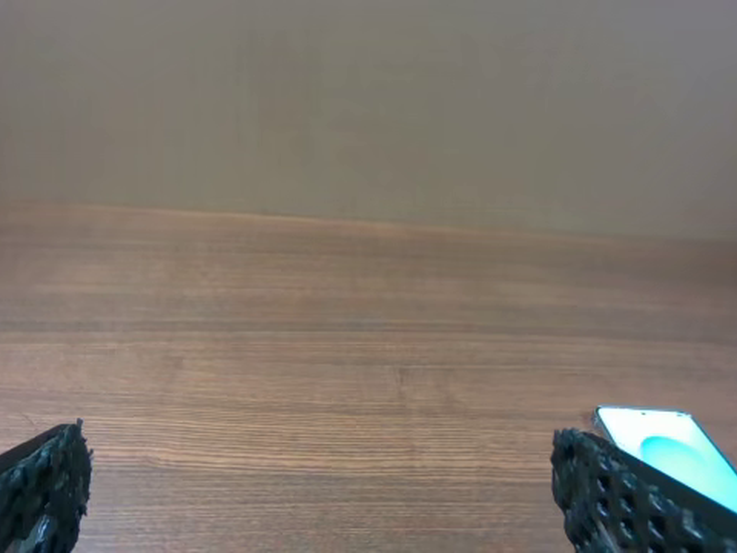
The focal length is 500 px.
[request] I need the approach-axis distance from the fingertips to the phone. Answer in m.
[reply] Around 0.183 metres to go.
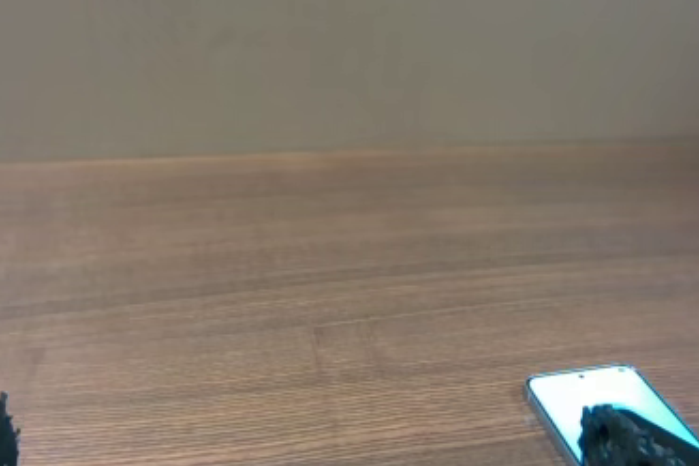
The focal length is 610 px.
[request] I need the approach-axis distance from the fingertips to the phone. Answer in m.
[reply] Around 0.195 metres to go.
